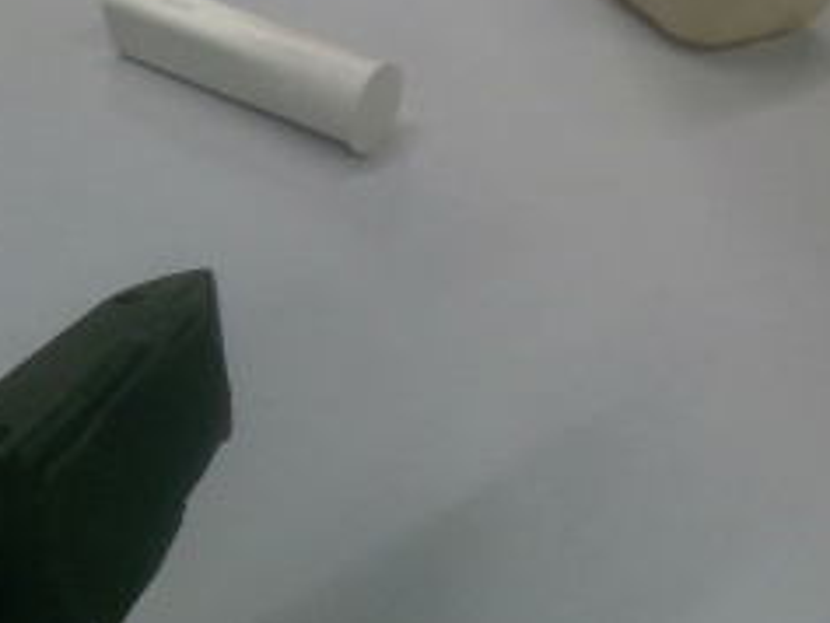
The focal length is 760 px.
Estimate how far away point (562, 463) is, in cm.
15.6
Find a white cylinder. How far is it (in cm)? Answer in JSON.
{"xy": [187, 33], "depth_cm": 21.0}
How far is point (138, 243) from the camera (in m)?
0.179
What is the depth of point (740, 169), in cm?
23.4
